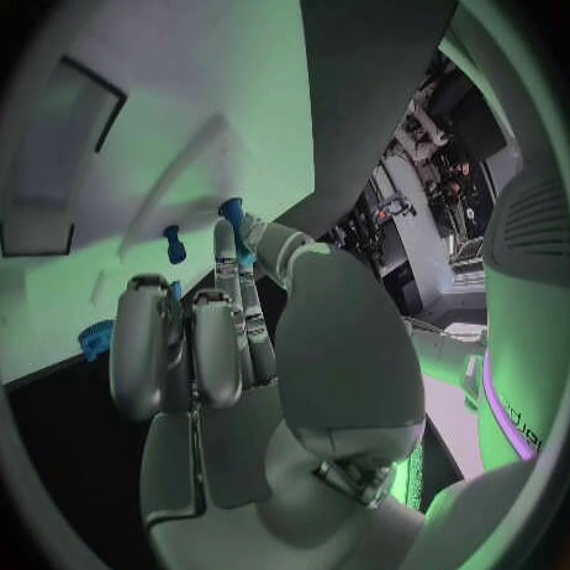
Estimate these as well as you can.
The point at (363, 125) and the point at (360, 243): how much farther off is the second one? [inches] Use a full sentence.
Depth-wise, the point at (360, 243) exceeds the point at (363, 125) by 16 in.
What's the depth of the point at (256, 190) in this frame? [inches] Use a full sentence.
The distance from the camera to the point at (256, 190) comes out to 5 in.
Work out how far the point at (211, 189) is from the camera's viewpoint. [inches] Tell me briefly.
The point at (211, 189) sits 4 in from the camera.
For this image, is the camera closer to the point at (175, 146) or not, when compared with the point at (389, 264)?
yes
